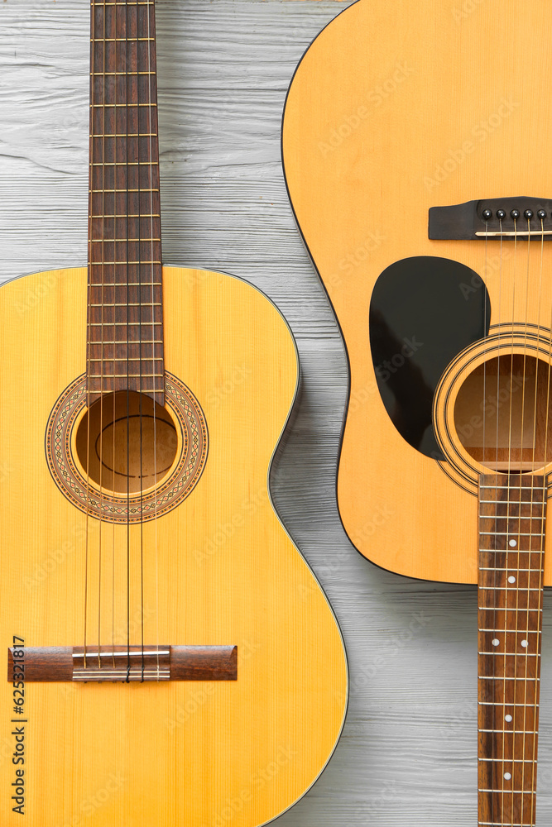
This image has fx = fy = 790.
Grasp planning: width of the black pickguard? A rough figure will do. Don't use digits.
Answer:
ten centimetres
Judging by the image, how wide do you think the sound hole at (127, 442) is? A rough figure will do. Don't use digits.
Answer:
nine centimetres
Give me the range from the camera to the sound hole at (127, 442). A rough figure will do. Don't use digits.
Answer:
sixty-eight centimetres
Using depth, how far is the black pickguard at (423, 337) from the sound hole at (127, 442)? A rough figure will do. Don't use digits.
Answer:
twenty-seven centimetres
